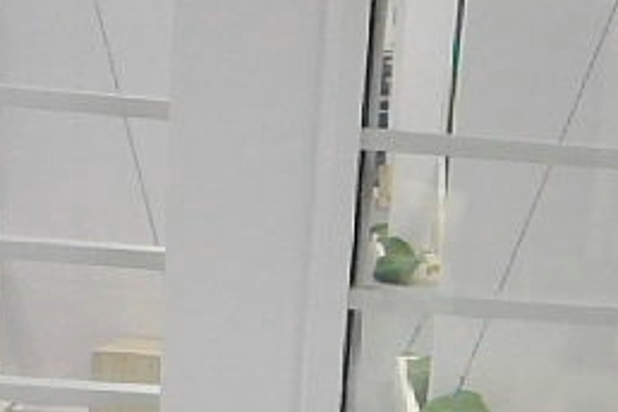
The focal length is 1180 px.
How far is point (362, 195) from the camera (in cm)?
48.5
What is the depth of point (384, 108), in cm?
47.8
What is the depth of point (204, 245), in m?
0.470
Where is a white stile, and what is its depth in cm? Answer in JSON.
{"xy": [259, 267], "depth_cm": 47.4}
